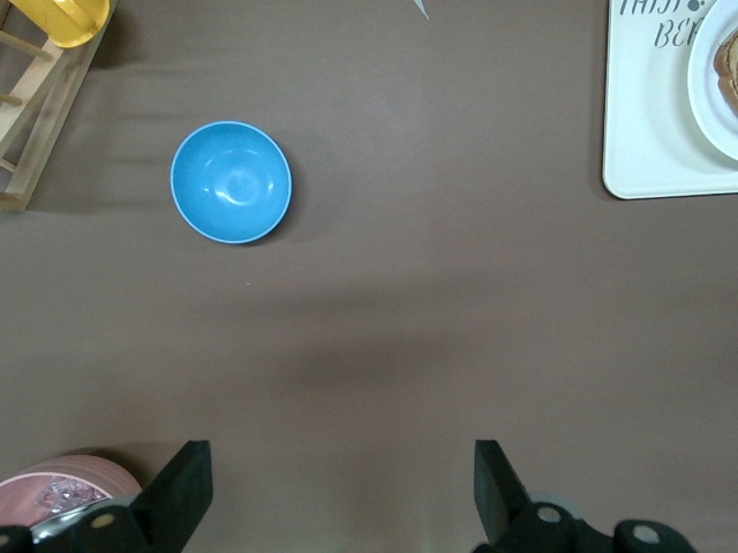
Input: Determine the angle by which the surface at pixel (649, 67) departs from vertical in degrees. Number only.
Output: 89
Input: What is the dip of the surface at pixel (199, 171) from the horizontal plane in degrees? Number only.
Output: 40
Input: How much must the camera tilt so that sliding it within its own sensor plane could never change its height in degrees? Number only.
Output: 11
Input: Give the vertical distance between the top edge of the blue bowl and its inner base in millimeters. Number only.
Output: 34
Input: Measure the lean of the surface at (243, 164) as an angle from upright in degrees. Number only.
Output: 78
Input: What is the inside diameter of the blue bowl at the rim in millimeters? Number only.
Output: 120
